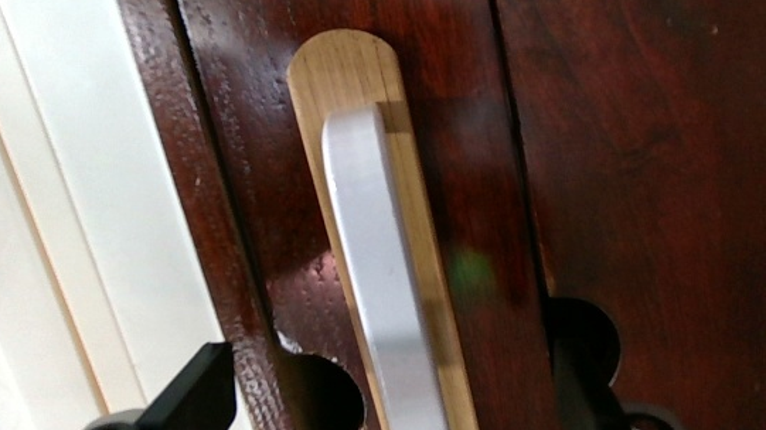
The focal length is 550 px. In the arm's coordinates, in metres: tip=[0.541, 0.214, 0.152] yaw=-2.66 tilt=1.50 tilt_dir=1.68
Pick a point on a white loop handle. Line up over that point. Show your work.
White loop handle: pixel (385, 294)
Going straight down, the gripper lands at: (466, 305)
Offset right in the image ≈ -0.010 m
Offset up in the image ≈ 0.038 m
Image right, in the arm's axes = (cos(yaw), sin(yaw)) = (cos(-2.66), sin(-2.66)) = (-0.886, -0.463)
Image up, in the arm's axes = (-sin(yaw), cos(yaw)) = (0.463, -0.886)
Move = offset right * image right + offset up * image up = -0.010 * (-0.886, -0.463) + 0.038 * (0.463, -0.886) = (0.026, -0.029) m
Goal = tip + move = (0.541, 0.214) + (0.026, -0.029) = (0.567, 0.185) m
Length of the move = sqrt(0.026^2 + (-0.029)^2) = 0.039 m
Lined up before moving (within 0.02 m)? 0.039 >= 0.02, so no
